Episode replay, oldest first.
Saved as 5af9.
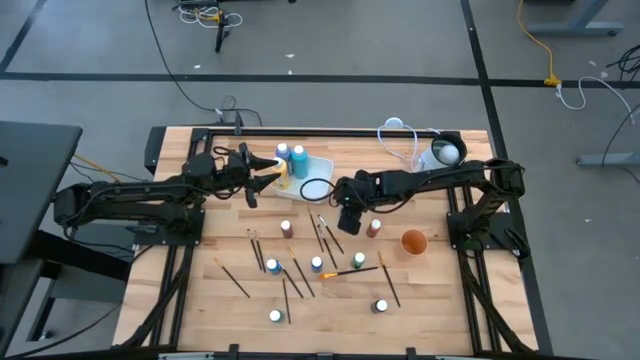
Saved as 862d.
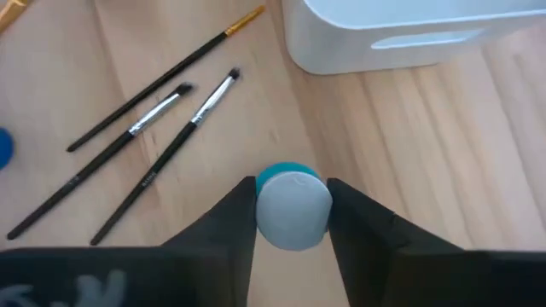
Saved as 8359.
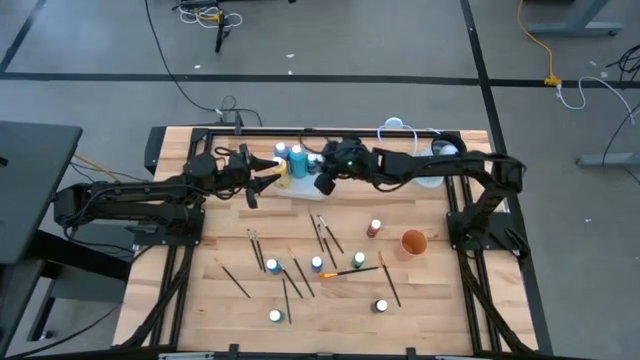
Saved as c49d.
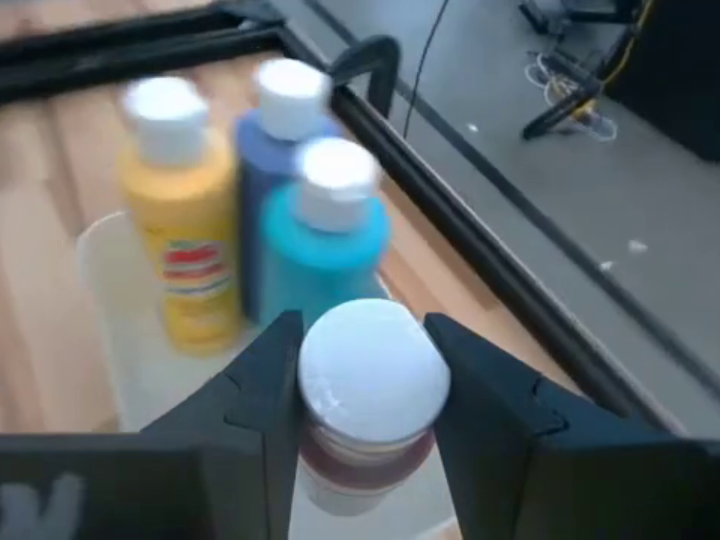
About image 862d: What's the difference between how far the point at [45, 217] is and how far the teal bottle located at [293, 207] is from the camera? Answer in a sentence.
From the viewpoint, the point at [45, 217] is farther than the teal bottle located at [293, 207] by approximately 89 millimeters.
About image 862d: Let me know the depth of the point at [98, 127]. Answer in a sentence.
The range from the camera to the point at [98, 127] is 185 millimeters.
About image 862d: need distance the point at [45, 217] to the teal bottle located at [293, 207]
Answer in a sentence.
The Euclidean distance from the point at [45, 217] to the teal bottle located at [293, 207] measures 182 millimeters.
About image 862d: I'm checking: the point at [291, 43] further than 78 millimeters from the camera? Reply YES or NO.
YES.
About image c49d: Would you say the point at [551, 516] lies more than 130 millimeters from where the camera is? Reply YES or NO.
NO.
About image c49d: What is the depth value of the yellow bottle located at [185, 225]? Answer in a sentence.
Along the camera's viewing axis, the yellow bottle located at [185, 225] is 200 millimeters out.
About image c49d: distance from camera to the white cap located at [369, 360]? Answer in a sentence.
Along the camera's viewing axis, the white cap located at [369, 360] is 88 millimeters out.
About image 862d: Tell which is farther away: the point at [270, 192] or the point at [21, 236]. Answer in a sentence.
Between the point at [270, 192] and the point at [21, 236], the more distant from the lens is the point at [21, 236].
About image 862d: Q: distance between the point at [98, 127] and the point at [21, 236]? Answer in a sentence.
As the crow flies, the point at [98, 127] to the point at [21, 236] is 88 millimeters.
